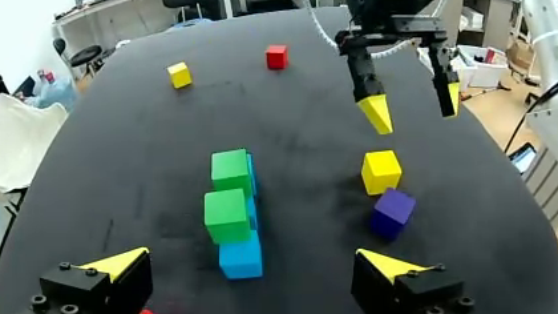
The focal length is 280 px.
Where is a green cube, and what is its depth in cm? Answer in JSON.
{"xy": [227, 217], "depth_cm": 19.7}
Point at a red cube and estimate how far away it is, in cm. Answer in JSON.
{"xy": [278, 52], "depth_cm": 44.6}
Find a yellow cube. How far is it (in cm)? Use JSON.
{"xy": [380, 168], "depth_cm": 24.6}
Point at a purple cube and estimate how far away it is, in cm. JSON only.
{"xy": [392, 210], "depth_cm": 21.2}
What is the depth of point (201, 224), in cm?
26.5
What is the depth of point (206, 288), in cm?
21.6
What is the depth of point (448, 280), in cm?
6.2
